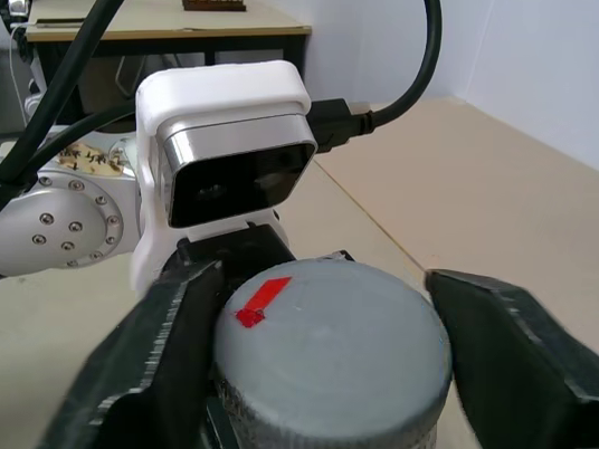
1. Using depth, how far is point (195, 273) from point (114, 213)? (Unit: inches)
5.6
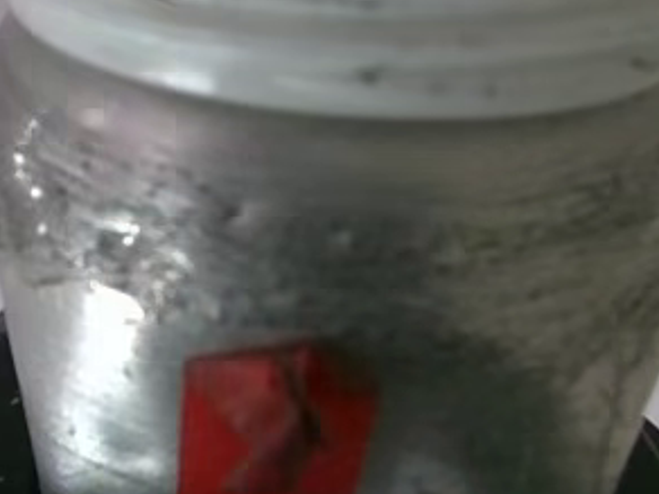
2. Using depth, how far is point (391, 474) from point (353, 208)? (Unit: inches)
0.7
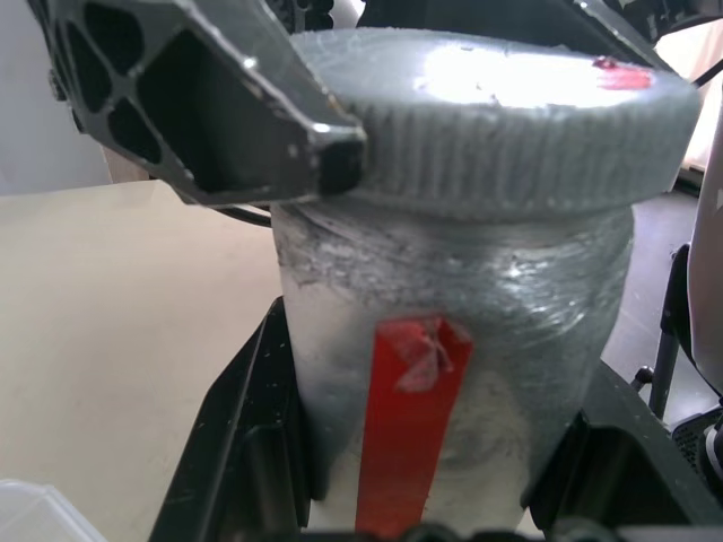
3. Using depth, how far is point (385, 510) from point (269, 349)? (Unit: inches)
1.2
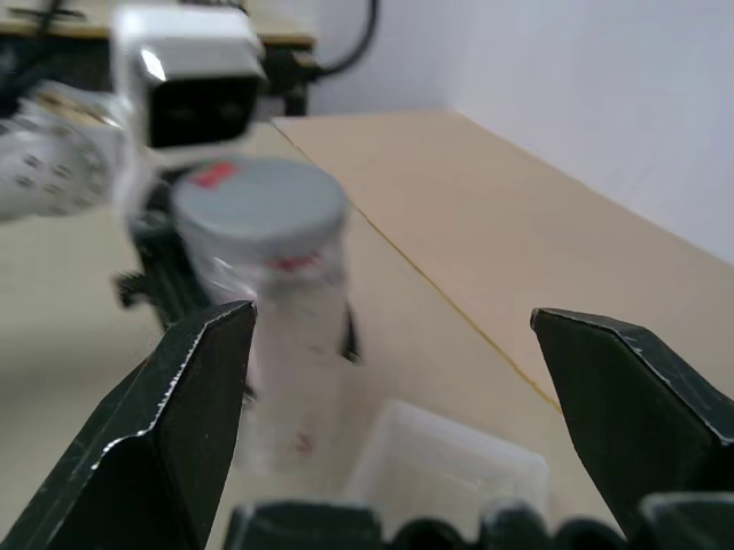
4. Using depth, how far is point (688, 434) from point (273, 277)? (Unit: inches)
3.9
